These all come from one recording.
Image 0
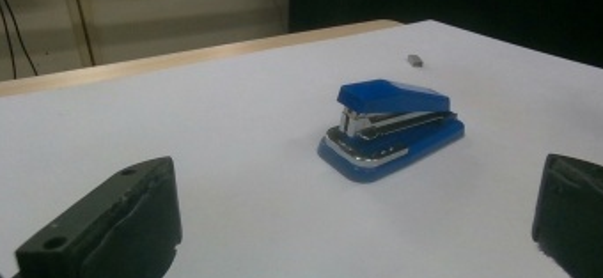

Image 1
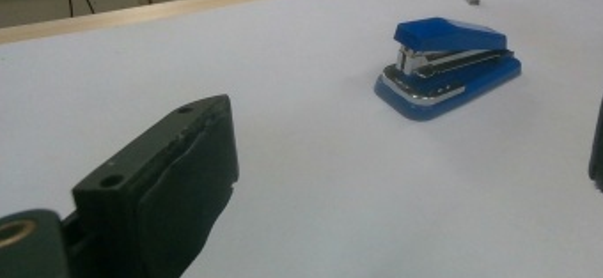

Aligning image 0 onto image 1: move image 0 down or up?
up
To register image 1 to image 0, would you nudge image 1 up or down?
down
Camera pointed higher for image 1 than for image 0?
no
